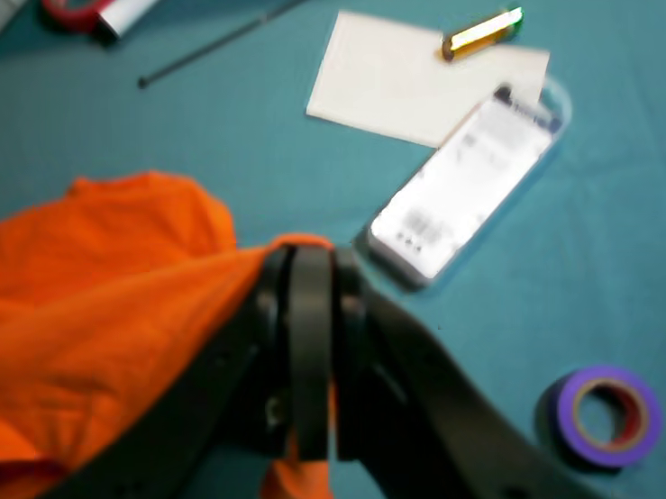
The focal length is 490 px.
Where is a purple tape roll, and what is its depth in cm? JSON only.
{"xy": [616, 453], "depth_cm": 25.1}
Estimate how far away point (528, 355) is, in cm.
27.8
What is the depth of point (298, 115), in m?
0.31
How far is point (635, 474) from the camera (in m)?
0.26
